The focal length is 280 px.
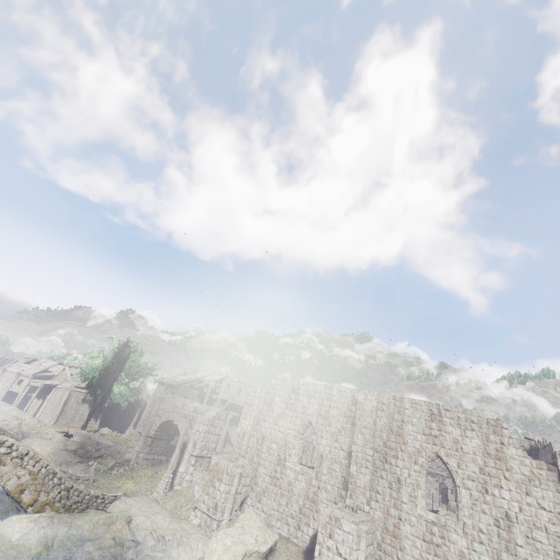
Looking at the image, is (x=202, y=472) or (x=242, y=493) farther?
(x=202, y=472)

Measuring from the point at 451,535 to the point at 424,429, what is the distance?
15.9 ft

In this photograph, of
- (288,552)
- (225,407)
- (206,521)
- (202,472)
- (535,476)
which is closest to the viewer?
(535,476)

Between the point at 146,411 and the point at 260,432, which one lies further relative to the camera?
the point at 146,411

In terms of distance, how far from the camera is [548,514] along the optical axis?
1309 centimetres

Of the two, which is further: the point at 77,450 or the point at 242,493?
the point at 77,450

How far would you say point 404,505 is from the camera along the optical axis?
623 inches

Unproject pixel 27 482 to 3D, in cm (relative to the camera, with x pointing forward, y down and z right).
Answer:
(1515, 1096, -1366)

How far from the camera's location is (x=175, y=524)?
17.6m

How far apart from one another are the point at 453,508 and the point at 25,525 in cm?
2778

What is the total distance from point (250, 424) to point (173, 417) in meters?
8.39

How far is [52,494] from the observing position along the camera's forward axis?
52.9ft

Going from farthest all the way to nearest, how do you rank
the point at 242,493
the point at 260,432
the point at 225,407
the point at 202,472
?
the point at 225,407, the point at 202,472, the point at 260,432, the point at 242,493

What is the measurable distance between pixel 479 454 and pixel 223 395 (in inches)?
1203

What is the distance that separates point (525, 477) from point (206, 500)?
61.6 ft

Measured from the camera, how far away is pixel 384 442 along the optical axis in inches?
704

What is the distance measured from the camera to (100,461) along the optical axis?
2509 centimetres

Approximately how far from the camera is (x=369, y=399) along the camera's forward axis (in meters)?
19.4

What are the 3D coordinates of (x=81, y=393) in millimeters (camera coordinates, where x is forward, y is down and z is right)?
(43531, 17617, -30812)

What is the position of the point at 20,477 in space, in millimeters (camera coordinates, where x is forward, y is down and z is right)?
(14891, 10493, -13797)

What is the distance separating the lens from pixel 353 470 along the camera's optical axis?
57.8 feet

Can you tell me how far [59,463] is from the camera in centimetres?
2380

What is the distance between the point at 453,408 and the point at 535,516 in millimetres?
5313
